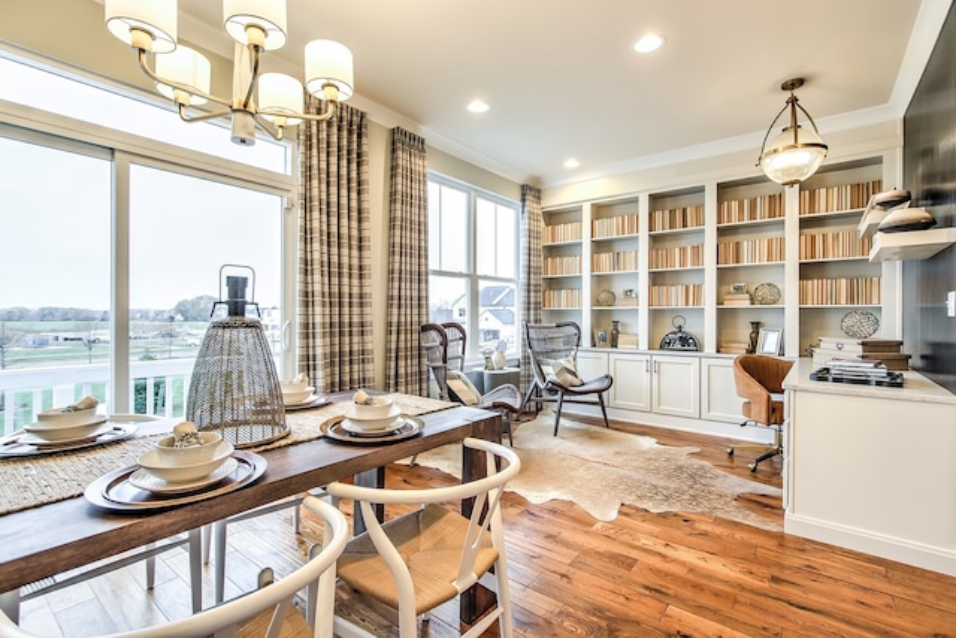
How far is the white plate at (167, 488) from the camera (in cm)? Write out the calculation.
Opposite edges: (127, 480), (238, 467)
True size ≈ 25.4 cm
Size in pixels = √((238 - 127)² + (480 - 467)²) = 112 px
Focal length ≈ 440 px
Depth = focal length × true size / size in pixels = 440 × 25.4 / 112 = 99.8 cm
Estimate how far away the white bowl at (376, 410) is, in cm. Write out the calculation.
Opposite edges: (344, 414), (401, 410)
True size ≈ 18.5 cm
Size in pixels = √((401 - 344)² + (414 - 410)²) = 57 px
Depth = focal length × true size / size in pixels = 440 × 18.5 / 57 = 142.8 cm
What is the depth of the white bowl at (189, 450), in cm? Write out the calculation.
Opposite edges: (153, 449), (224, 442)
True size ≈ 16.1 cm
Size in pixels = √((224 - 153)² + (449 - 442)²) = 71 px
Depth = focal length × true size / size in pixels = 440 × 16.1 / 71 = 99.8 cm
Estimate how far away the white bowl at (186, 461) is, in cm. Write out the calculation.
Opposite edges: (139, 459), (230, 455)
True size ≈ 20.5 cm
Size in pixels = √((230 - 139)² + (459 - 455)²) = 91 px
Depth = focal length × true size / size in pixels = 440 × 20.5 / 91 = 99.1 cm
